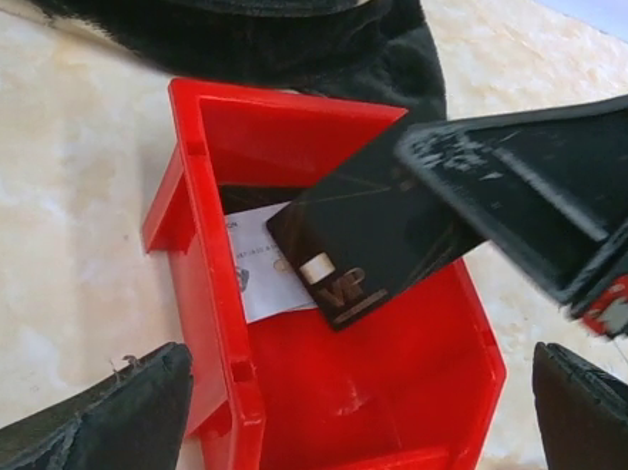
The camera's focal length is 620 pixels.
<question>Suppose someone rolled the dark credit card at column 365, row 244 directly at the pale card at column 257, row 288. Would it head toward the left or right of the photo?</question>
<answer>left</answer>
<question>Would nudging the dark credit card at column 365, row 244 leftward in the camera's view give it more room from the pale card at column 257, row 288?</question>
<answer>no</answer>
